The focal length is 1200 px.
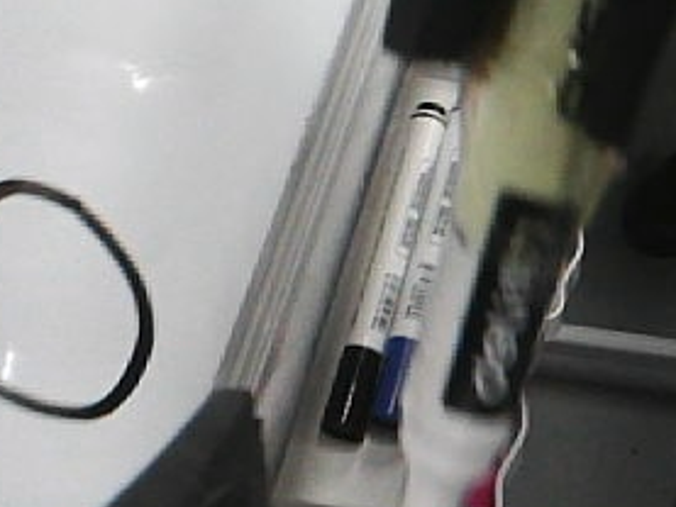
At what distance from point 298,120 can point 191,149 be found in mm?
31

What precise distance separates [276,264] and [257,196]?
1.7 cm

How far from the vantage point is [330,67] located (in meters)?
0.306

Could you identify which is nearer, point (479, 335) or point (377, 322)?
point (479, 335)

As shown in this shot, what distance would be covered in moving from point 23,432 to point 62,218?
0.044 m

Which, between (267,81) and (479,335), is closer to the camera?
(479,335)

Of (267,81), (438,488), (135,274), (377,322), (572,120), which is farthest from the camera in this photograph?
(377,322)

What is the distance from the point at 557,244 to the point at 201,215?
140 millimetres

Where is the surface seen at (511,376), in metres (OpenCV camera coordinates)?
(0.022, 0.016, 0.154)

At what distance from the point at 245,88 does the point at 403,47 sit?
0.151 metres

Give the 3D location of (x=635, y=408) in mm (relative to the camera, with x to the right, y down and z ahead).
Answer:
(293, 153, 1183)

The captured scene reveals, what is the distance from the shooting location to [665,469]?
3.767 feet

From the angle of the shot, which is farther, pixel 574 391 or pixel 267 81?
pixel 574 391

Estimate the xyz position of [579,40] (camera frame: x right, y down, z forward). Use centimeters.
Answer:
(2.7, -2.4, 13.3)

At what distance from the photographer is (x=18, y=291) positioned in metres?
0.248

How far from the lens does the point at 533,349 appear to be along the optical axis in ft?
0.506

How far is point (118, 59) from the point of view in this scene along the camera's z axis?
273 mm

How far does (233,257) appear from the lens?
276mm

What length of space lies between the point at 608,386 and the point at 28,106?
1.012 m

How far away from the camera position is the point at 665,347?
117.2 cm

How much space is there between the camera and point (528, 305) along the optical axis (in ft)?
0.493

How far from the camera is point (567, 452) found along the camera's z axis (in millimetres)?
1174

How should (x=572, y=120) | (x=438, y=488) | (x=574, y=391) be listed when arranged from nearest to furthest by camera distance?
(x=572, y=120)
(x=438, y=488)
(x=574, y=391)
